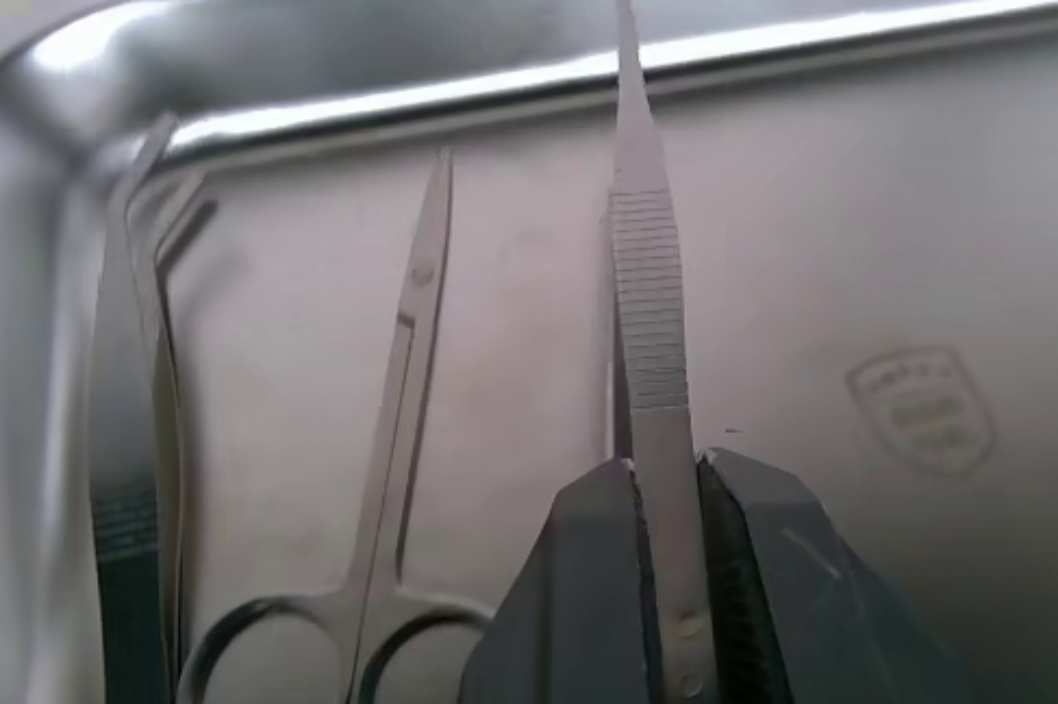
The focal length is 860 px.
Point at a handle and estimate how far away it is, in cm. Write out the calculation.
Position in the image: (329, 613)
Edges: (177, 696), (348, 696)
Apparent span = 348 - 177 = 171 px
True span: about 2.2 cm
Distance = focal length * true span / apparent span = 860 * 2.2 / 171 = 11.1 cm
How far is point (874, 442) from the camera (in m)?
0.131
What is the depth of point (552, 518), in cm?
8.1
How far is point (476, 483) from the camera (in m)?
0.127
